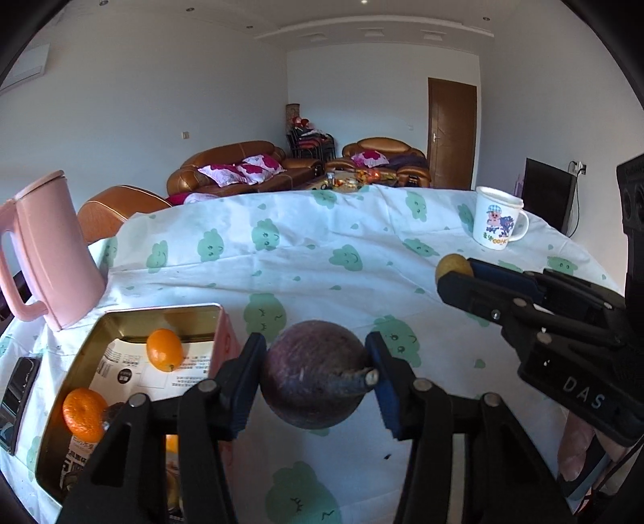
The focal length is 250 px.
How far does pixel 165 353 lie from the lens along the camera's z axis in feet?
0.56

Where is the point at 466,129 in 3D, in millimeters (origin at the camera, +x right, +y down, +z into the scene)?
(2566, -2487, 3044)

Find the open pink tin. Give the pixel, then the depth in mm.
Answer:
[161, 312], 192 mm

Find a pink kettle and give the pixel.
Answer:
[52,250]

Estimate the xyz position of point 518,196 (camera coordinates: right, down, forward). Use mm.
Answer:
(1938, -751, 1656)

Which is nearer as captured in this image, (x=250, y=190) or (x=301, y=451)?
(x=301, y=451)

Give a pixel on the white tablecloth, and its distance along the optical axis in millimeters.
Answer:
[322, 262], 335 millimeters

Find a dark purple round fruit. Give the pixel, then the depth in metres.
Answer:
[314,373], 0.086 metres

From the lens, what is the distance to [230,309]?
0.25 metres

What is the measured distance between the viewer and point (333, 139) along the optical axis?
3951 millimetres

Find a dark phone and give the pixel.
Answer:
[18,397]

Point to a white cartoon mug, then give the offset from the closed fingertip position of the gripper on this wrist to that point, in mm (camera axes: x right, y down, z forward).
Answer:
(497, 219), offset (312, -130, 198)

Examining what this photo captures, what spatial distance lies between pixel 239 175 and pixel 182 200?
1.06 meters

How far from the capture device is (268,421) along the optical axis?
0.15 metres

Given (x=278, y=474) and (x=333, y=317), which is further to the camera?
(x=333, y=317)

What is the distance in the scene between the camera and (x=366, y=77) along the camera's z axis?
3163 millimetres

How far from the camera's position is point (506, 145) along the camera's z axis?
2.33 metres

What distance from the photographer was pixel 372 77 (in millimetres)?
3121

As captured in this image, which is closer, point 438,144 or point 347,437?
point 347,437

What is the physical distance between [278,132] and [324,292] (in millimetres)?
4395

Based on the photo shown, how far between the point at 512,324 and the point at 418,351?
129 mm

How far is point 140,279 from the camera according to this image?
299mm

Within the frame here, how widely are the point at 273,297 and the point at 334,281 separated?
7.6 cm
